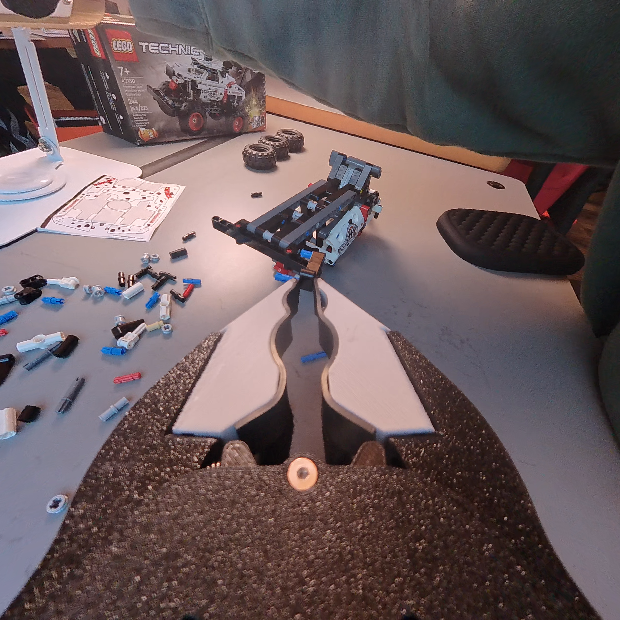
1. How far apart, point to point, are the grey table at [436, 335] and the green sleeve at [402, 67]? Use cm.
24.1
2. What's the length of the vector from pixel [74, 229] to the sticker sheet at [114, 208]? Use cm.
4.8
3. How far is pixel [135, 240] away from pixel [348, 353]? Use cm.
28.9
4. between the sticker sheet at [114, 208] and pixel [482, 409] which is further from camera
sticker sheet at [114, 208]
